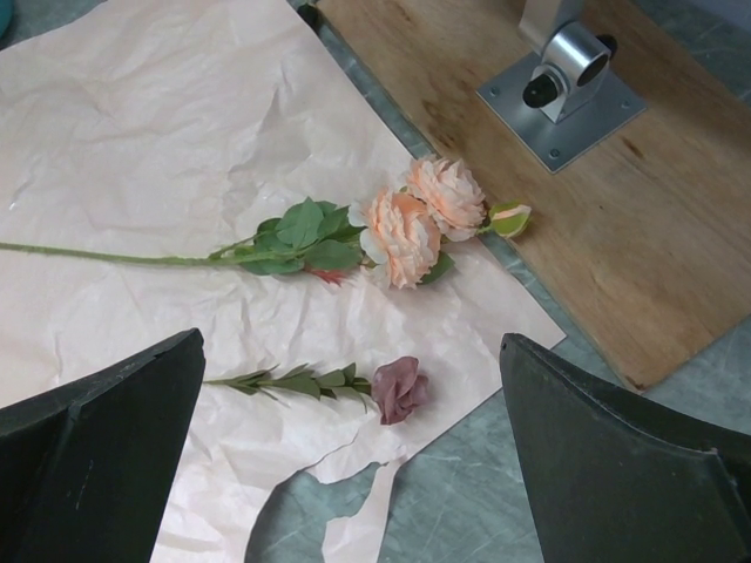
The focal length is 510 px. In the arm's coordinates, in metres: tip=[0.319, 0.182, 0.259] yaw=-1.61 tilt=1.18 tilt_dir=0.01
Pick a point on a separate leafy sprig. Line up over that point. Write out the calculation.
Separate leafy sprig: pixel (302, 380)
Spot straight below the gripper: (398, 397)
Offset right in the picture ≈ -0.074 m
Offset up in the picture ≈ 0.015 m
Picture right, in the arm's axes = (cos(yaw), sin(yaw)) = (cos(-1.61), sin(-1.61)) = (-0.039, -0.999)
Picture up, in the arm's axes = (-sin(yaw), cos(yaw)) = (0.999, -0.039)
Move = offset right × picture right + offset up × picture up = -0.074 × (-0.039, -0.999) + 0.015 × (0.999, -0.039) = (0.018, 0.073) m
Goal = tip + move = (0.319, 0.182) + (0.018, 0.073) = (0.337, 0.255) m
Length of the move = √(0.018² + 0.073²) = 0.075 m
Lined up before moving (within 0.02 m)? 0.075 ≥ 0.02, so no
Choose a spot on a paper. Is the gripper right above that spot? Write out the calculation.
Paper: pixel (142, 131)
Spot straight below the gripper: (398, 397)
Offset right in the picture ≈ -0.236 m
Offset up in the picture ≈ 0.246 m
Picture right, in the arm's axes = (cos(yaw), sin(yaw)) = (cos(-1.61), sin(-1.61)) = (-0.039, -0.999)
Picture up, in the arm's axes = (-sin(yaw), cos(yaw)) = (0.999, -0.039)
Move = offset right × picture right + offset up × picture up = -0.236 × (-0.039, -0.999) + 0.246 × (0.999, -0.039) = (0.255, 0.226) m
Goal = tip + move = (0.319, 0.182) + (0.255, 0.226) = (0.574, 0.408) m
Length of the move = √(0.255² + 0.226²) = 0.341 m
Lined up (within 0.02 m)? 0.341 ≥ 0.02, so no
